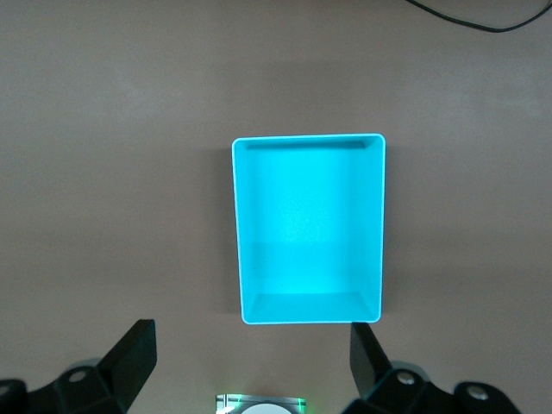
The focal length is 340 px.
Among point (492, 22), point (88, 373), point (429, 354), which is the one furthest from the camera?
point (429, 354)

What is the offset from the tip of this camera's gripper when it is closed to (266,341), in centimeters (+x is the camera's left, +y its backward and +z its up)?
(1.4, -52.3, -21.6)

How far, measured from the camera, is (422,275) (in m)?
0.65

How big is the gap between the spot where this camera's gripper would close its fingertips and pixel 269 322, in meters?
0.43

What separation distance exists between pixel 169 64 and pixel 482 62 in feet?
1.82

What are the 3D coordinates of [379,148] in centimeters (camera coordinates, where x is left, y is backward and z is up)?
(-15.9, -52.0, 9.3)

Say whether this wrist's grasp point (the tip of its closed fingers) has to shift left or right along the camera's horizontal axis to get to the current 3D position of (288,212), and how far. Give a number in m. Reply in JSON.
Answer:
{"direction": "right", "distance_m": 0.031}

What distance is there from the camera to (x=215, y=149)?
24.48 inches

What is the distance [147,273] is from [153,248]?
54 mm

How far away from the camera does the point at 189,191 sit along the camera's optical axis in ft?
2.09

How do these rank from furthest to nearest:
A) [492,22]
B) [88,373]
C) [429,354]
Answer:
1. [429,354]
2. [492,22]
3. [88,373]

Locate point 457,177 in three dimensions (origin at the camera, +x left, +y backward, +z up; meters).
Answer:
(-0.334, -0.617, 0.058)

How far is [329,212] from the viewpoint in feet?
2.08

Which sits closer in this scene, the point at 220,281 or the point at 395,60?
the point at 395,60

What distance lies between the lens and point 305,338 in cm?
68.3

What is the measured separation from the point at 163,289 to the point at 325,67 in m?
0.53

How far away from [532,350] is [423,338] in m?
0.22

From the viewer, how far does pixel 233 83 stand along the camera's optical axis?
1.968 ft

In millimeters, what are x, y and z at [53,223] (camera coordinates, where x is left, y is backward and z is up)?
(444, -656, -30)

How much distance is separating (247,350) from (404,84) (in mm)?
599

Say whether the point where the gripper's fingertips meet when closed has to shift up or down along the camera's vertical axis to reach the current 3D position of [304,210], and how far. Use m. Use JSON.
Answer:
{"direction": "up", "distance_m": 0.057}

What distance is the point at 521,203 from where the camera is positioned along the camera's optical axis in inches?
24.46

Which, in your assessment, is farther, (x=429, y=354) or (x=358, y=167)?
(x=429, y=354)

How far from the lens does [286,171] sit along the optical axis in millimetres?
624

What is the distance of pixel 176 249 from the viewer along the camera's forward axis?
0.66 m

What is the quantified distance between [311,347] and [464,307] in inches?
12.44
